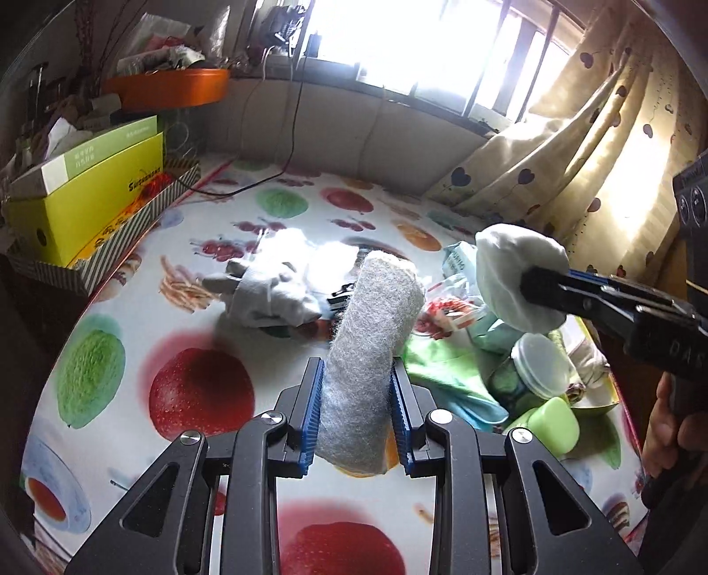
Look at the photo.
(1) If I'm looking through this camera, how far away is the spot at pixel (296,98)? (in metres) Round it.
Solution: 0.48 m or so.
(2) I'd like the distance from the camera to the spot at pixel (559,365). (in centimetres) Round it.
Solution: 20 cm.
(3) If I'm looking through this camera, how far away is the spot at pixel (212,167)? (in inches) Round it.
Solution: Around 18 in.
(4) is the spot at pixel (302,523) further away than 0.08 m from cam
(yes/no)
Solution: yes
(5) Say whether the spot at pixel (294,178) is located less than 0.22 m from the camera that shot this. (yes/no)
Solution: no
